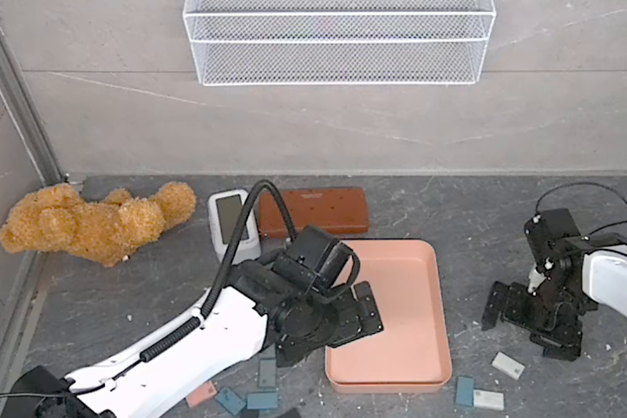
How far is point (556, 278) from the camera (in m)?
0.75
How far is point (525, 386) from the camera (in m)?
0.96
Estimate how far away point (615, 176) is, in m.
1.25
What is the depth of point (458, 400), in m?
0.93
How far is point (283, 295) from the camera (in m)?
0.61
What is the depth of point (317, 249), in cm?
66.7
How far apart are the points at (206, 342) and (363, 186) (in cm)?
73.0
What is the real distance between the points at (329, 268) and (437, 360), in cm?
37.7
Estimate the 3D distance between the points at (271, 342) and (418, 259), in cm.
52.5
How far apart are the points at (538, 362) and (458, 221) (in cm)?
30.1
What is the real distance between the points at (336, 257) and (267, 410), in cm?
35.4
